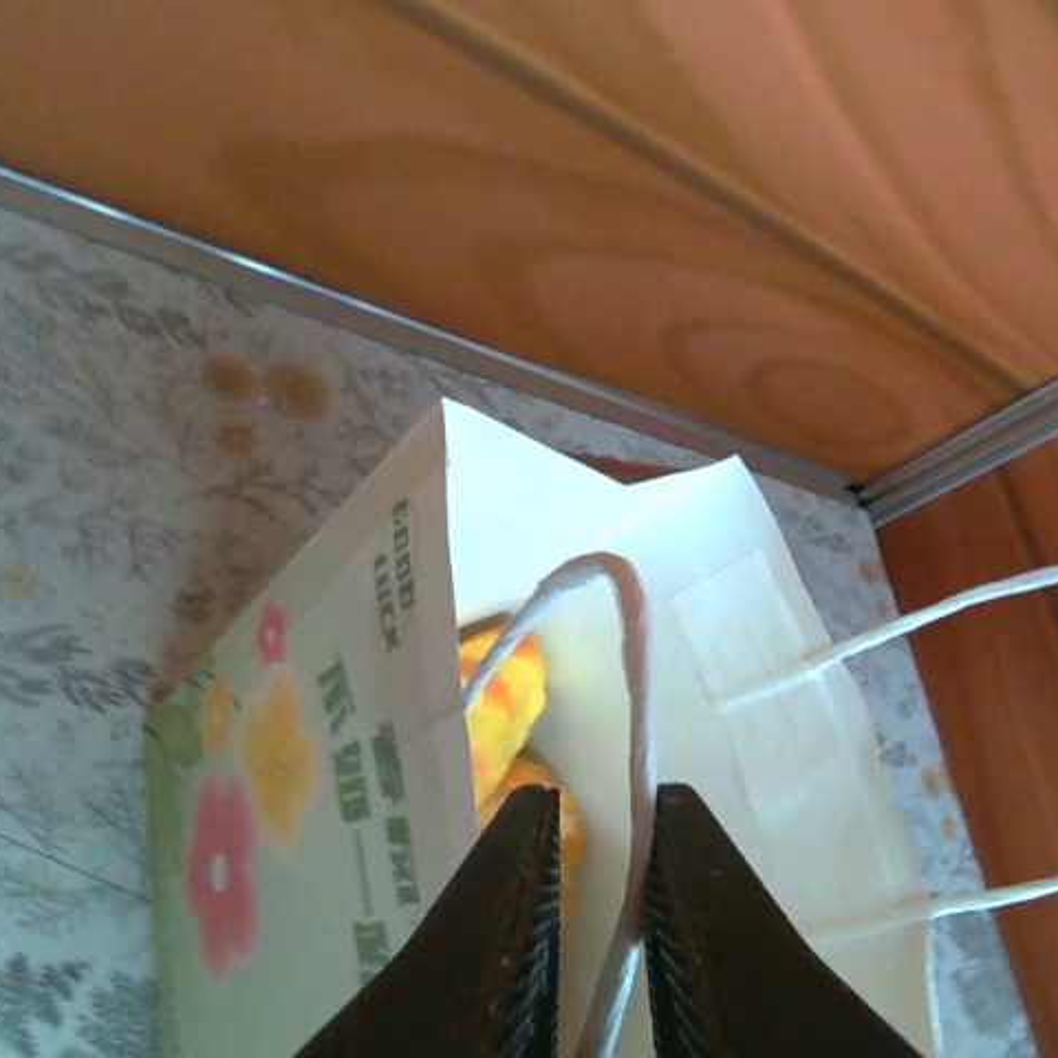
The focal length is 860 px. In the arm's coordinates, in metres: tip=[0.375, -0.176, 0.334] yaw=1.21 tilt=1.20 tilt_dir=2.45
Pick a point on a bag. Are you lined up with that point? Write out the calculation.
Bag: pixel (309, 759)
Going straight down, the gripper lands at: (11, 1033)
Offset right in the image: about 0.023 m
Offset up in the image: about 0.057 m
Image right, in the arm's axes = (cos(yaw), sin(yaw)) = (cos(1.21), sin(1.21)) = (0.353, 0.936)
Image up, in the arm's axes = (-sin(yaw), cos(yaw)) = (-0.936, 0.353)
Move = offset right * image right + offset up * image up = 0.023 * (0.353, 0.936) + 0.057 * (-0.936, 0.353) = (-0.045, 0.042) m
Goal = tip + move = (0.375, -0.176) + (-0.045, 0.042) = (0.330, -0.134) m
Distance to move = sqrt((-0.045)^2 + 0.042^2) = 0.062 m
Lined up (within 0.02 m)? 0.062 >= 0.02, so no
